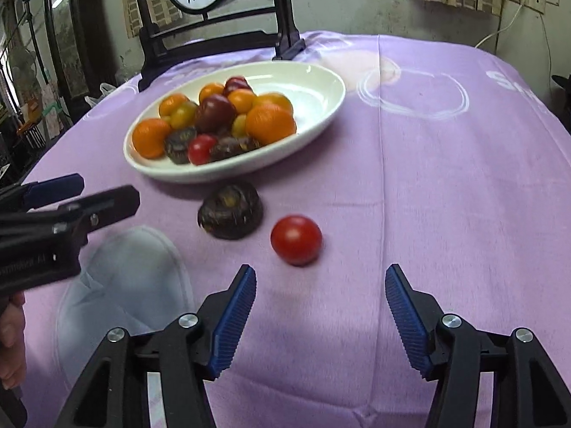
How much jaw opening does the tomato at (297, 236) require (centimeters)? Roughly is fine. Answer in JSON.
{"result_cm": 3}
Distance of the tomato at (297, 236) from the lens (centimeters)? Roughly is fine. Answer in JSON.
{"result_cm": 15}
